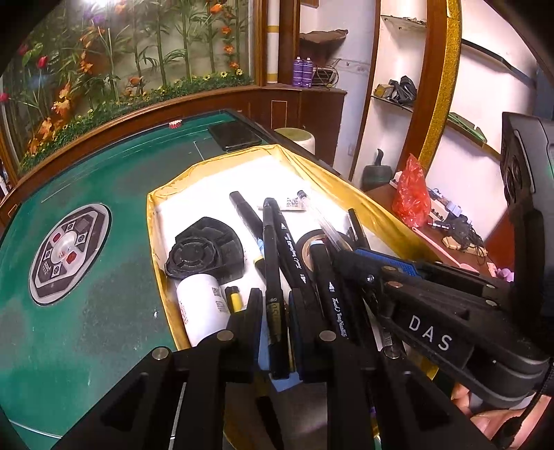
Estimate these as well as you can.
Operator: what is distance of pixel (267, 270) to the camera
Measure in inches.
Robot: 5.5 in
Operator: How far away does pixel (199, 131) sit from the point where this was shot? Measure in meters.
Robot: 0.443 m
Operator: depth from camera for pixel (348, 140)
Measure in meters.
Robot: 1.415 m
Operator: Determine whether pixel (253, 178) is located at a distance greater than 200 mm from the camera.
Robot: yes
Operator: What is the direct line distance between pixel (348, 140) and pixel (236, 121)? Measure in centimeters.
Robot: 124.0 cm
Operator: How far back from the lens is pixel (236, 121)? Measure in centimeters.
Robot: 46.4 cm
